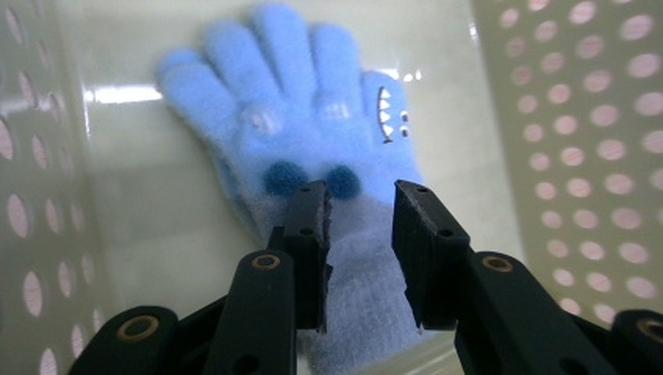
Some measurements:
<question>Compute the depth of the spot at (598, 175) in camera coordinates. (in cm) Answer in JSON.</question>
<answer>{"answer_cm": 15.1}</answer>
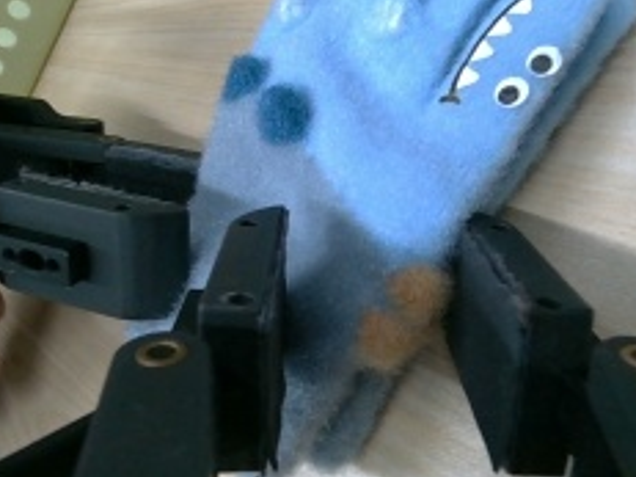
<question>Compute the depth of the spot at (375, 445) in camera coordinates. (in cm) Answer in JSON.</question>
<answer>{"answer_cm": 11.5}</answer>
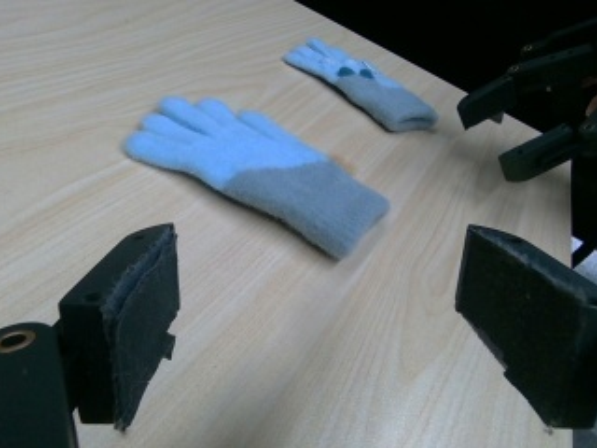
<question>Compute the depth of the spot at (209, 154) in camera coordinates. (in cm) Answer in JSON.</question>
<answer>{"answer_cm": 20.0}</answer>
